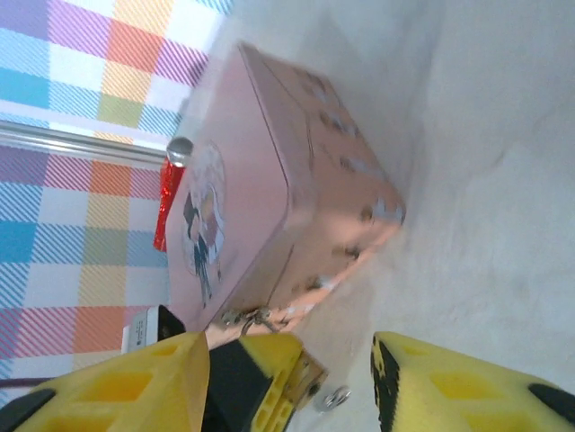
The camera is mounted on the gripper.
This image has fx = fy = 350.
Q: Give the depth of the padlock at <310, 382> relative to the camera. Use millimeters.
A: Approximately 214 mm.
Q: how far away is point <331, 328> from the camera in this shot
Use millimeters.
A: Approximately 277 mm.
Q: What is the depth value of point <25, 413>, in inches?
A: Approximately 2.3 in.
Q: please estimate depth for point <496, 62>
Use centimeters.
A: Approximately 18.5 cm.
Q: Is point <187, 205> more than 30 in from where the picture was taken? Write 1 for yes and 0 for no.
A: 0
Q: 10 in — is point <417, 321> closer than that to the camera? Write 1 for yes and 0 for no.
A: 1
